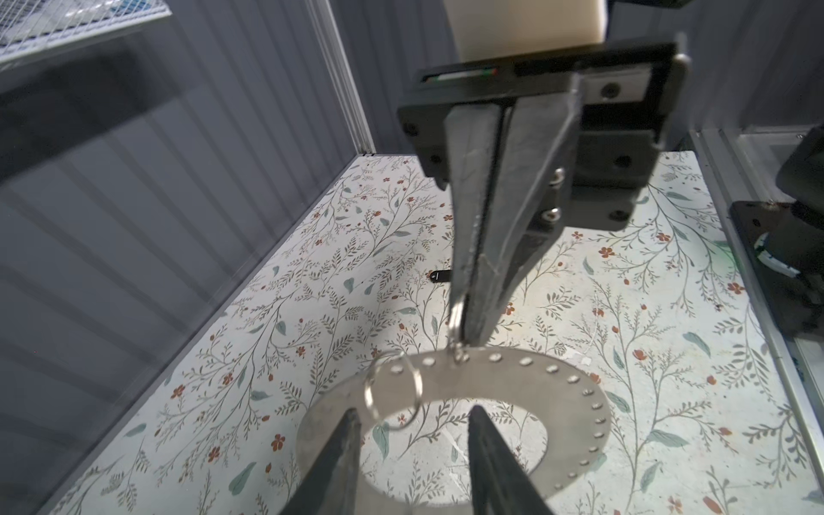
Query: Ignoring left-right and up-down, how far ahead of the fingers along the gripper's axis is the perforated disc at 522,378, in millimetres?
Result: 14 millimetres
